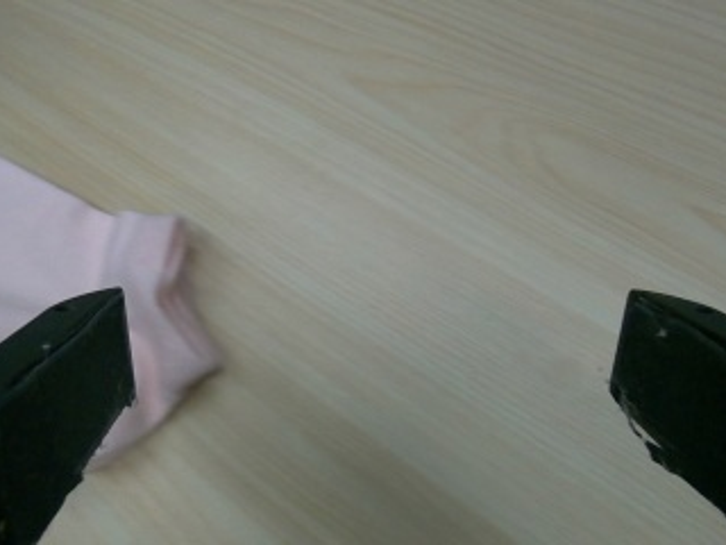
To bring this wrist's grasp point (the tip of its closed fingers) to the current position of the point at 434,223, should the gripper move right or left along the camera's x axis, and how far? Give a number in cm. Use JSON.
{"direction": "right", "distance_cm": 2.9}

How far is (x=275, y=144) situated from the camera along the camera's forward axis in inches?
8.74

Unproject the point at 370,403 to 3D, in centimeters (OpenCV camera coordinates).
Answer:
(0.2, 4.6, 17.4)

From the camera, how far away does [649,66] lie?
0.244m

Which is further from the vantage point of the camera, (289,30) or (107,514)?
(289,30)

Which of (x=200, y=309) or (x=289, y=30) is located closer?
(x=200, y=309)

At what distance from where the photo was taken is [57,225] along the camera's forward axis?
19.6 cm

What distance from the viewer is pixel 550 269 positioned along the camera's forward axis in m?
0.197

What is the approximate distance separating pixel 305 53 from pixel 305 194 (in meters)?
0.086

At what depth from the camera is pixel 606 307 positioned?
0.190 meters

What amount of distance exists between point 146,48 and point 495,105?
18.0 centimetres

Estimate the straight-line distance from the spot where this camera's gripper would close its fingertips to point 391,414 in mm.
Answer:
74

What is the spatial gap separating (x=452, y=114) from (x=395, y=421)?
0.461 ft

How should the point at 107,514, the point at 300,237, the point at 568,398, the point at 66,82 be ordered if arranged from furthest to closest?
the point at 66,82, the point at 300,237, the point at 568,398, the point at 107,514

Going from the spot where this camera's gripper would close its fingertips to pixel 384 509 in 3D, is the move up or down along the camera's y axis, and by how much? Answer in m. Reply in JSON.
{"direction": "down", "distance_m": 0.070}

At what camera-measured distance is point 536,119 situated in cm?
22.9

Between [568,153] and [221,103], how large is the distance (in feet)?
0.527

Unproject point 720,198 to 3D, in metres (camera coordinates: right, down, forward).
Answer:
(0.145, -0.030, 0.212)

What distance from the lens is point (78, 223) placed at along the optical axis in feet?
0.647

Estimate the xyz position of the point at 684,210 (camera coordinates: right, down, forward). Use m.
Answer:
(0.130, -0.025, 0.209)

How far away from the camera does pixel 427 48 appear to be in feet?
0.818

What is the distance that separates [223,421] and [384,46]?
194 millimetres

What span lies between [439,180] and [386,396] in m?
0.095

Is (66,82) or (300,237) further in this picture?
(66,82)

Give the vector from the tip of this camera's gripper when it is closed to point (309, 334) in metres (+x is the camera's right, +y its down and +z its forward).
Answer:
(-0.020, 0.017, 0.071)

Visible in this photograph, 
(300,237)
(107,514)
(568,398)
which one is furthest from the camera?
(300,237)

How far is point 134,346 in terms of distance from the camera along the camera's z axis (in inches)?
7.05
